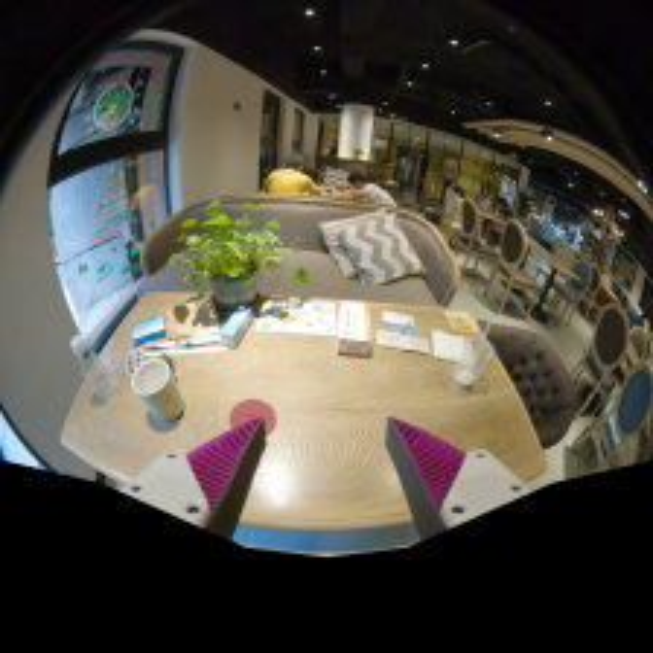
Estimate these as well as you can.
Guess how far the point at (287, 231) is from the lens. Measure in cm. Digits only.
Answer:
151.6
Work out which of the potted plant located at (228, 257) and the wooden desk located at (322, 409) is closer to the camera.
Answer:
wooden desk
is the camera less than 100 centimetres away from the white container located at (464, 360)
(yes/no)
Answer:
yes
